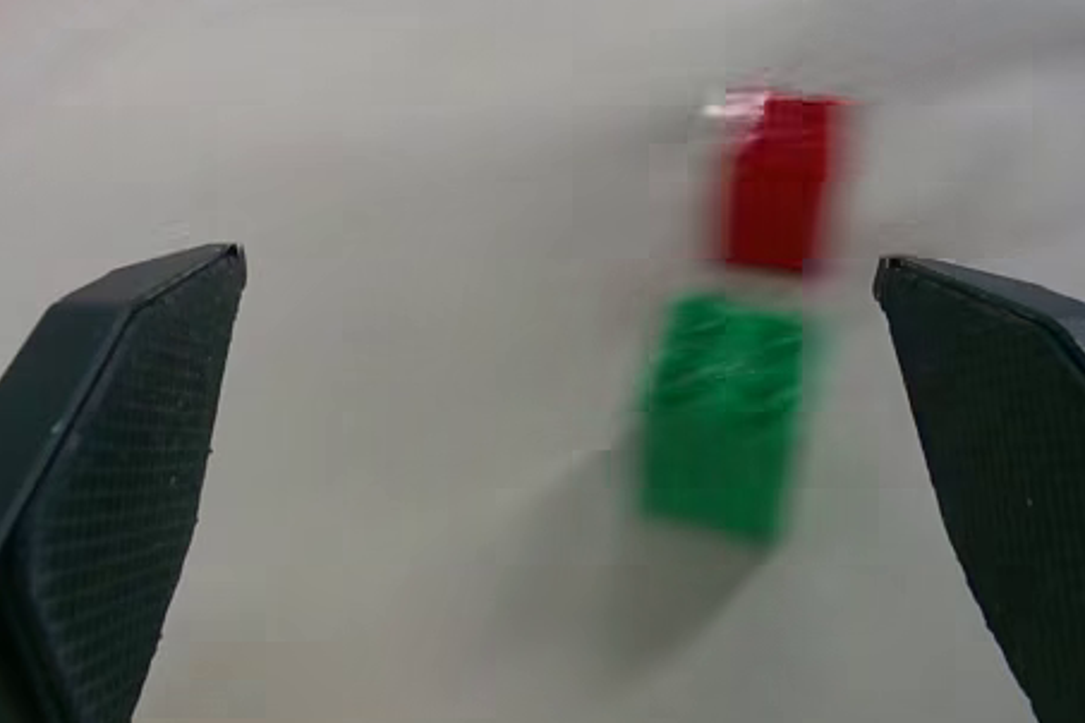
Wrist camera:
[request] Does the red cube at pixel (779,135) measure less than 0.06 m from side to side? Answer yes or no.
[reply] Yes
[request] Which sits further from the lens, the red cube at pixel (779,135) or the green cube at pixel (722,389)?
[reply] It would be the red cube.
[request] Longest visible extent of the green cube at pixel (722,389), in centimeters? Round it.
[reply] Roughly 5 cm at its longest.
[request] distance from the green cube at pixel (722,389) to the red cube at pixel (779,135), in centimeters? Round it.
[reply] About 9 cm apart.
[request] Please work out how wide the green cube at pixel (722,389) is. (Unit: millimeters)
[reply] It's about 29 mm across.
